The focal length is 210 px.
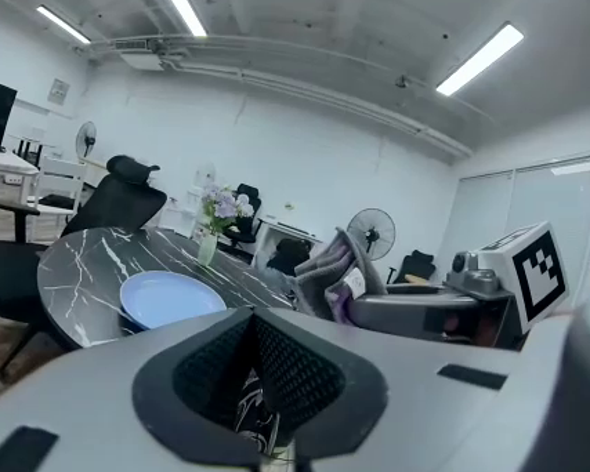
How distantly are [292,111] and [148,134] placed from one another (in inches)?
107.12

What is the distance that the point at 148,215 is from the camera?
0.865 metres

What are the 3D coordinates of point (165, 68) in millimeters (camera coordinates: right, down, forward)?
(-2354, -3199, 2665)

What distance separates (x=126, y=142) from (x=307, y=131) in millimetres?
3485

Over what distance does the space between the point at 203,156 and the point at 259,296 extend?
313.1 centimetres

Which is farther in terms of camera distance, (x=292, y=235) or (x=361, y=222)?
(x=361, y=222)

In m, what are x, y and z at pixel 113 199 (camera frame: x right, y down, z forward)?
(-0.975, -0.174, 0.853)

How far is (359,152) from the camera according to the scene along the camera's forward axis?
3.197 metres

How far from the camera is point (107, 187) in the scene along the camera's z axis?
2.863 feet

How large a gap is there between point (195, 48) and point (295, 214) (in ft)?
11.442

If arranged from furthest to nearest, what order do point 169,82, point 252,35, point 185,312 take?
point 169,82, point 252,35, point 185,312

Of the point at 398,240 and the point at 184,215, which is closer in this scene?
the point at 184,215

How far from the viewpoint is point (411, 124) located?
2592 millimetres

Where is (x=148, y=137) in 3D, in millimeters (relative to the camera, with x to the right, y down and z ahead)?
(-2679, -1813, 2960)

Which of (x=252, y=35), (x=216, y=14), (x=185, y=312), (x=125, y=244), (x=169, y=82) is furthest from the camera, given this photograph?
(x=169, y=82)

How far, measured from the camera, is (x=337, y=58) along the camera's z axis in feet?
8.234

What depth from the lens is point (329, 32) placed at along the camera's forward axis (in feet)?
7.601

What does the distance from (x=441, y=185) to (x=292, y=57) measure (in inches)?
127.37

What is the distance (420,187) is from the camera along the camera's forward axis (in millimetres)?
3250

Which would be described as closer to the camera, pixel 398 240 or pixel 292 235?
pixel 292 235

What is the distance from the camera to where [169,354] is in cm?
6.2

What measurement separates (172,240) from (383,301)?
35.90 inches

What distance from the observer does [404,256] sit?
3326mm
